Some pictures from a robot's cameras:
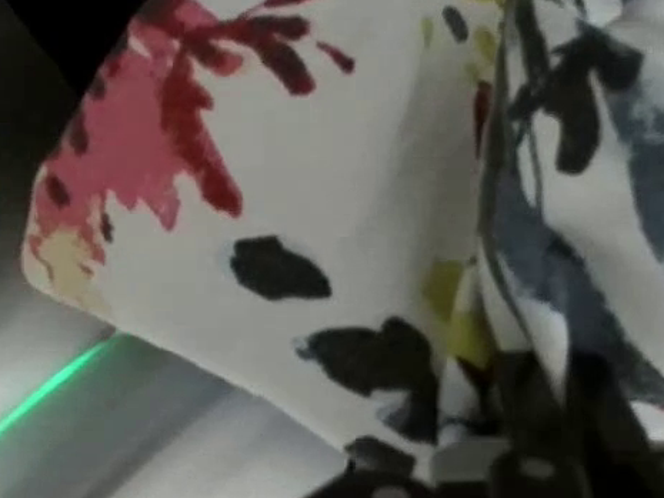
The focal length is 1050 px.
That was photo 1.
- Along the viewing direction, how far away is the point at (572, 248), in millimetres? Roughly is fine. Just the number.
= 160
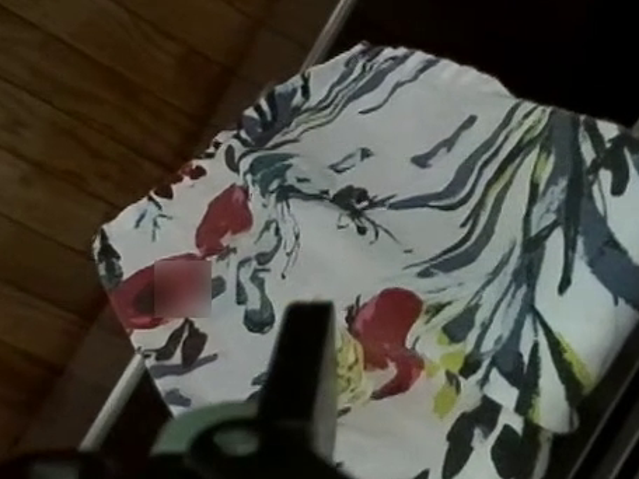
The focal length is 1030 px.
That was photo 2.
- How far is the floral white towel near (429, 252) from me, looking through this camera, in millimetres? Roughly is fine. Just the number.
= 371
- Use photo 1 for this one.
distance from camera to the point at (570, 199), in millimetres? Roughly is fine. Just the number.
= 160
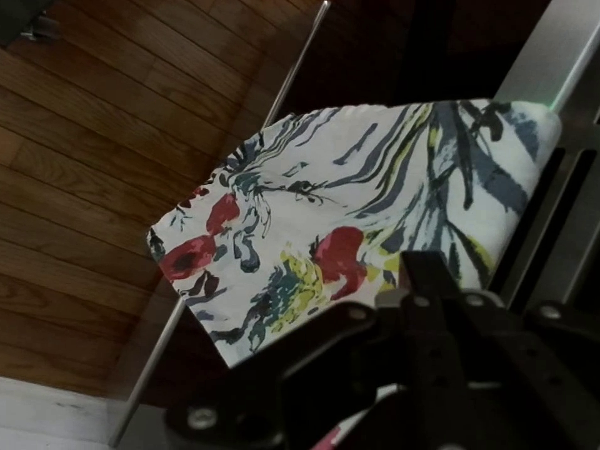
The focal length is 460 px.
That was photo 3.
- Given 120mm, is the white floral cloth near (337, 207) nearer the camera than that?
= nope
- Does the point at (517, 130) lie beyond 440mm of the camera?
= nope
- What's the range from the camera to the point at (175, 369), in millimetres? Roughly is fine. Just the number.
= 927
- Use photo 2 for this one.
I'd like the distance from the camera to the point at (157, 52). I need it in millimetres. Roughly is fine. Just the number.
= 1003
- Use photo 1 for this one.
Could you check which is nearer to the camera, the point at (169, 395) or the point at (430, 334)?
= point at (430, 334)
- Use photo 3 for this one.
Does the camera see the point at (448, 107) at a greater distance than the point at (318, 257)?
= nope
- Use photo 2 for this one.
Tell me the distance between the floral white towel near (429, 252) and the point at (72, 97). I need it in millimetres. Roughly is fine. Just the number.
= 693
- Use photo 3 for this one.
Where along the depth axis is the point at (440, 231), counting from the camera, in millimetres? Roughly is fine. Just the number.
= 201
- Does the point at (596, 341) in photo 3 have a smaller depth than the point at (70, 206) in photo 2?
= yep
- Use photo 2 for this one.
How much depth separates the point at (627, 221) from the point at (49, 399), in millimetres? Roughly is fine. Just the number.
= 766
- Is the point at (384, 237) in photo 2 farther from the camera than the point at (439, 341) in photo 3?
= yep
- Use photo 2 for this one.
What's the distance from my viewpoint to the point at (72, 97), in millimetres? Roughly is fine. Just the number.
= 994
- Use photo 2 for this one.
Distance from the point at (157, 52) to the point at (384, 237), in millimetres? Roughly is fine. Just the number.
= 661
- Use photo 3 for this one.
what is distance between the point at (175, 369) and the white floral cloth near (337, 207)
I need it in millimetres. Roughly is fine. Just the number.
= 766
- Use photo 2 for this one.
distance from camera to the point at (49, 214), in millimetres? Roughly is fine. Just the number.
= 1020
